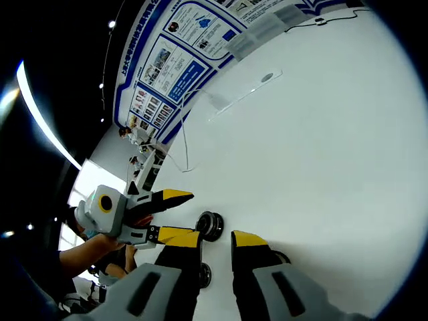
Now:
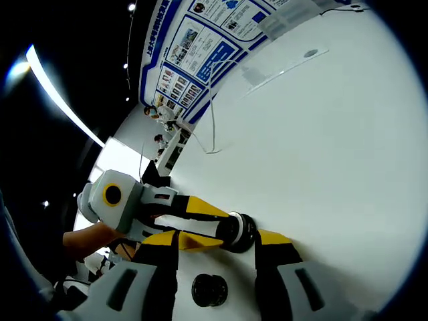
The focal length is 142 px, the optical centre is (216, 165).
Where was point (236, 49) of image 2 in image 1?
[206, 68]
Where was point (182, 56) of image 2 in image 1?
[155, 76]
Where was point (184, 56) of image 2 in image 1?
[156, 76]
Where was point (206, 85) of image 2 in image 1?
[177, 105]
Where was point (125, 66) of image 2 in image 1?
[101, 86]
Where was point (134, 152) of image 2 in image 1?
[110, 175]
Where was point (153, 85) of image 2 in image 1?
[127, 106]
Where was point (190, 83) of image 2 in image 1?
[163, 103]
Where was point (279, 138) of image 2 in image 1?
[236, 155]
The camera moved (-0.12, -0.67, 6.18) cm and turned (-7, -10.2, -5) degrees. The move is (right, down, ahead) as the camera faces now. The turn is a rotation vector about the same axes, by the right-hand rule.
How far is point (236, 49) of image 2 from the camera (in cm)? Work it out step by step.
In image 1: (206, 68)
Lens distortion: too large to triangulate
Depth ≈ 150.7 cm
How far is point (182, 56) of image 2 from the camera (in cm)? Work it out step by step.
In image 1: (155, 76)
Lens distortion: too large to triangulate
Depth ≈ 185.5 cm
